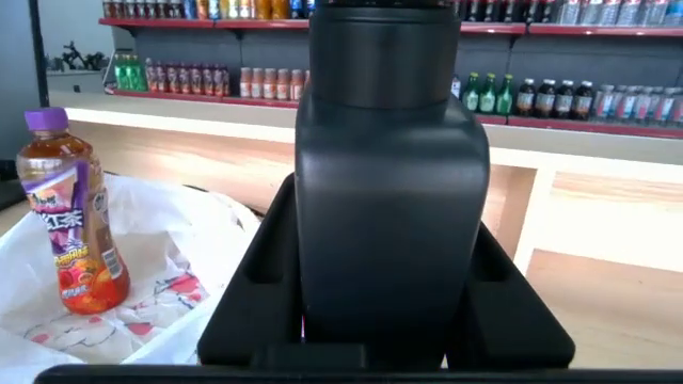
**How far apart are point (632, 22) and point (638, 361) in real space, point to point in cm? Digits only.**
172.5

**From point (664, 250), how far is point (435, 66) in cm? Digits only.**
60.0

**closest to cam between point (632, 22) and point (638, 361)?**
point (638, 361)

**What's the depth to point (371, 67) in cm? Digits only.**
6.2

